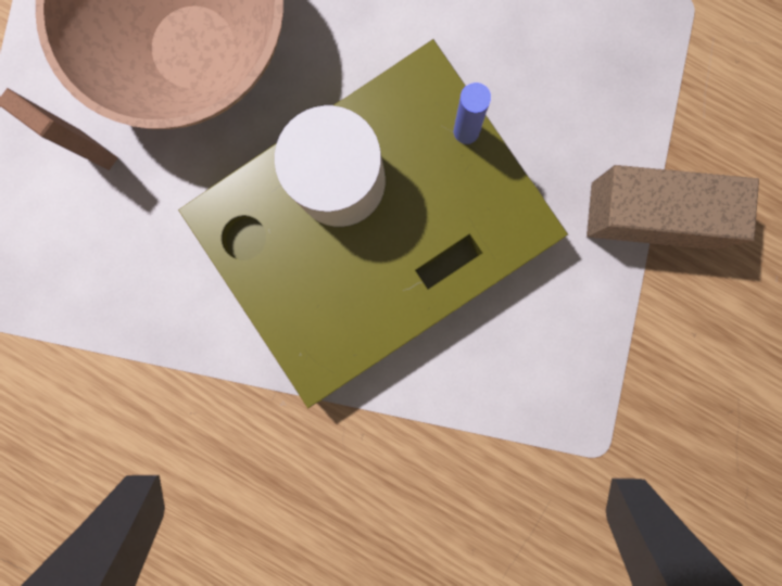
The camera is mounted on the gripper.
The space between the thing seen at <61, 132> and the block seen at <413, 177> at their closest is 1.8 inches.
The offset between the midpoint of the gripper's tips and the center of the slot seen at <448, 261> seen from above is 2.4 inches.
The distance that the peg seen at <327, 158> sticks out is 1.6 inches.
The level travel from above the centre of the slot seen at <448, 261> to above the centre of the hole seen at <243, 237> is 3.6 inches.
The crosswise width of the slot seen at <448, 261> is 0.4 inches.
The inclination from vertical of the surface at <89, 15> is 35°.
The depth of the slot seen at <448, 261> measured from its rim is 0.8 inches.
